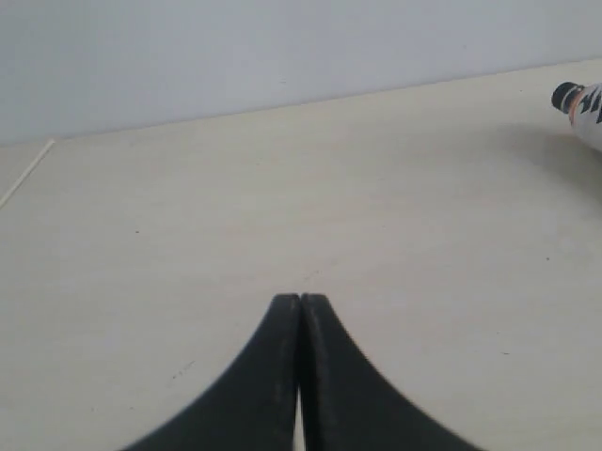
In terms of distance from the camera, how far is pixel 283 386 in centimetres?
7.6

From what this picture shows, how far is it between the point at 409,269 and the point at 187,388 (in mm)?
186

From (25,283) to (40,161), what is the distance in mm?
270

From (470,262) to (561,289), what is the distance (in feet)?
0.205

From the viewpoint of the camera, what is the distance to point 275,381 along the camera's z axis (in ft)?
0.250

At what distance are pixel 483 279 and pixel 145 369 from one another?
25.5cm

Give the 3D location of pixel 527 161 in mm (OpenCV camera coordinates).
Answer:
(228, -44, 467)

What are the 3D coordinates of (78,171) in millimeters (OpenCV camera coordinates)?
(-282, -42, 596)

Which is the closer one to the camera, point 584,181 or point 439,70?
point 584,181

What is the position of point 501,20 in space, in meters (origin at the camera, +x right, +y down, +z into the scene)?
(0.268, -0.244, 0.618)

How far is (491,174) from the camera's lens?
18.04 inches

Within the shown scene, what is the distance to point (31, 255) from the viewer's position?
1.520 ft

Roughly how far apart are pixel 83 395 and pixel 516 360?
0.941 feet

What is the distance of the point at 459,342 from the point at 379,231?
0.128m

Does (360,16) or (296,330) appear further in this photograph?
(360,16)

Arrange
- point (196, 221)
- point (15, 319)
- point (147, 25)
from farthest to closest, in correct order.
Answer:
1. point (147, 25)
2. point (196, 221)
3. point (15, 319)

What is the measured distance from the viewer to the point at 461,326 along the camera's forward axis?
317mm

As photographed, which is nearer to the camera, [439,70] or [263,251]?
[263,251]

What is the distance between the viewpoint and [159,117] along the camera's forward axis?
0.676 m

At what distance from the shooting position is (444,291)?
0.344m

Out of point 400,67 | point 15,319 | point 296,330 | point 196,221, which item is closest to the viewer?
point 296,330

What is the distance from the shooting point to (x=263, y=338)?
91 mm

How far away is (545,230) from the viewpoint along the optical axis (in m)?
0.381
